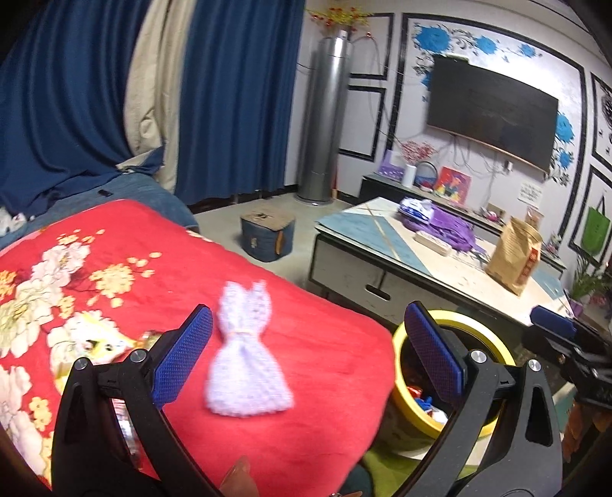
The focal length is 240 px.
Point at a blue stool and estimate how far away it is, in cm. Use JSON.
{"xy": [267, 237], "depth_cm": 131.5}
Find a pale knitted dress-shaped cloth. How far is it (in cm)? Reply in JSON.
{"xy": [249, 355], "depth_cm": 18.0}
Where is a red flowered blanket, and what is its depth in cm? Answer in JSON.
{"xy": [314, 382], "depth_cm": 19.2}
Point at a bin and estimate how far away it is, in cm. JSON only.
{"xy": [405, 398], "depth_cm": 23.5}
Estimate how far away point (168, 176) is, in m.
1.525
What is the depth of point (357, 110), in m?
2.135
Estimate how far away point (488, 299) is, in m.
0.578
